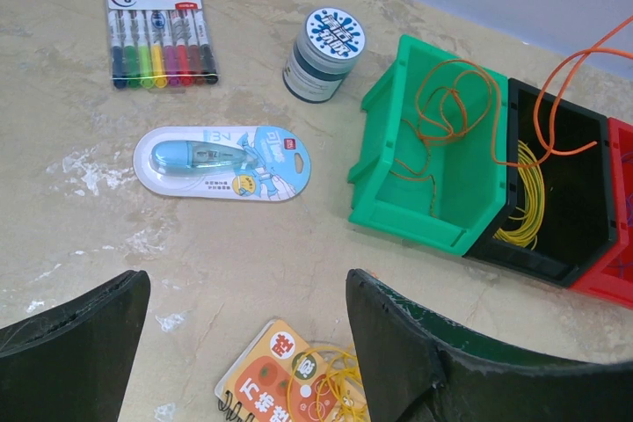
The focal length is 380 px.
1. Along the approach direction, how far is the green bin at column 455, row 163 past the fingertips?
226 mm forward.
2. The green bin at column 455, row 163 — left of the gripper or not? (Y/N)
N
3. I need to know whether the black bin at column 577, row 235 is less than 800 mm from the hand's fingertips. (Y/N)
Y
